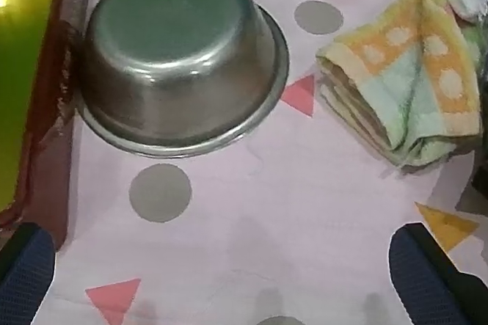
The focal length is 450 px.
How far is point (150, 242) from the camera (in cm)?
20.7
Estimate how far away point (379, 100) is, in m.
0.217
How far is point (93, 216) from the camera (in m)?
0.216
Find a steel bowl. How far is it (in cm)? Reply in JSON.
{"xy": [186, 63], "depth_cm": 21.8}
